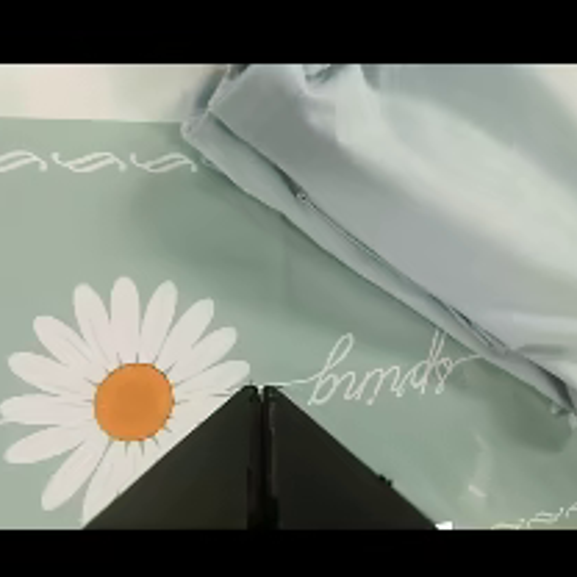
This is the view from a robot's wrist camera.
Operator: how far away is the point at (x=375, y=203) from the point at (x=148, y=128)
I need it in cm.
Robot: Roughly 13 cm
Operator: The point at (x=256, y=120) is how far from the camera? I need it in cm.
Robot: Roughly 33 cm
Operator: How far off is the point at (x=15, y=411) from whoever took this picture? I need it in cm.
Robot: Roughly 29 cm
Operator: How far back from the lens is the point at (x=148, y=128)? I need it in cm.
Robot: Roughly 31 cm
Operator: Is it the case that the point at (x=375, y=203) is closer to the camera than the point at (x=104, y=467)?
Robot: No
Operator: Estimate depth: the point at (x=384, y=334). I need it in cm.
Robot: Roughly 37 cm
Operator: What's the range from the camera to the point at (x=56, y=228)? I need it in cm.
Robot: Roughly 29 cm
